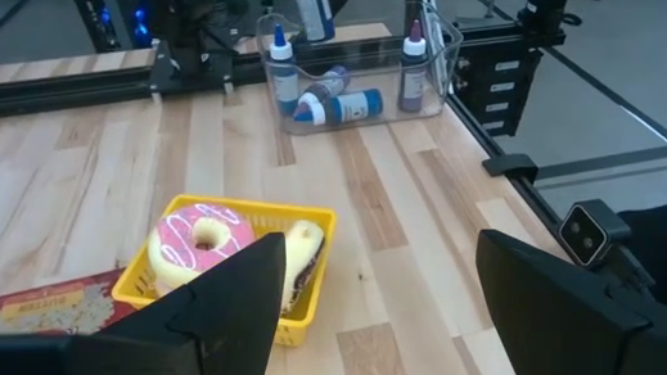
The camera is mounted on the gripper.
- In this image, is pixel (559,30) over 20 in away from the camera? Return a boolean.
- True
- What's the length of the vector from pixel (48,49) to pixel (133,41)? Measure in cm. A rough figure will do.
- 141 cm
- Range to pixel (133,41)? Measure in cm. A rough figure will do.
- 196 cm
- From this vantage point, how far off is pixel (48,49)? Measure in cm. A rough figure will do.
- 289 cm
